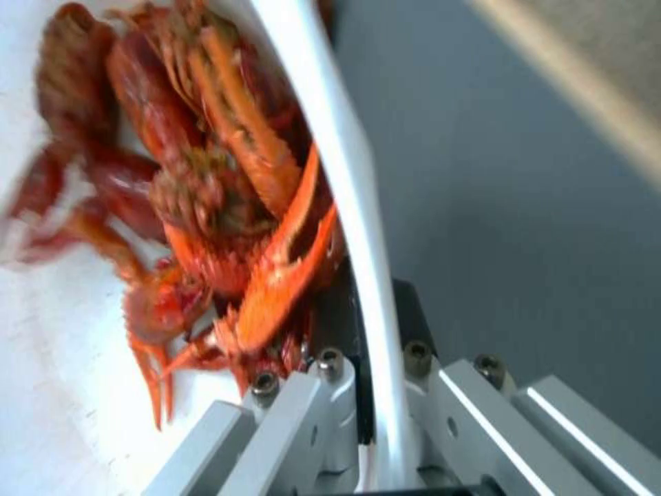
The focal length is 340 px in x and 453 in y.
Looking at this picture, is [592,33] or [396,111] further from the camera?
[396,111]

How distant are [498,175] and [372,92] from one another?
12.2cm

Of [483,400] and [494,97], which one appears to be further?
[494,97]

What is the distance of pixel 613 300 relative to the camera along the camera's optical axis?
0.581 ft

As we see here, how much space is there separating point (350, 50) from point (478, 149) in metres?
0.140

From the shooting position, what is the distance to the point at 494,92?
0.684 ft

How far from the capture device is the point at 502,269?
0.720ft

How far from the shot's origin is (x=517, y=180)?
205 mm

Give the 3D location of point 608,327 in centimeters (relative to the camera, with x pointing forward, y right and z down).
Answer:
(18.0, 14.9, 3.1)

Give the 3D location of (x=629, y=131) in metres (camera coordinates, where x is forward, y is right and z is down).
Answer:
(0.163, 0.145, -0.044)

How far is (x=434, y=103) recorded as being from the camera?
0.242 m

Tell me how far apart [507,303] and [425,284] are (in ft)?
0.213

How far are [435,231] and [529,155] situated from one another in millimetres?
76

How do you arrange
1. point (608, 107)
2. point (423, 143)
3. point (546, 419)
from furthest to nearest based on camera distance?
point (423, 143) > point (608, 107) > point (546, 419)

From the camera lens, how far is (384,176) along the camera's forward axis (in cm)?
28.8

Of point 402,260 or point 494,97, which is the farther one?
point 402,260

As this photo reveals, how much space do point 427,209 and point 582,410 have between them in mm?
195

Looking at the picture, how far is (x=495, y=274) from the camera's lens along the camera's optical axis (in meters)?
0.225

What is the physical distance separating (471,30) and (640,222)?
4.90 inches

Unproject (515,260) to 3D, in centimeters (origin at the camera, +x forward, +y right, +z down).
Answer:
(21.3, 11.7, 0.4)

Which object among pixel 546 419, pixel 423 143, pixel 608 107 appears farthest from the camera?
pixel 423 143

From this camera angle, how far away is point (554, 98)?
18.4 centimetres

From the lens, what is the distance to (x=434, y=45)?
0.235 m
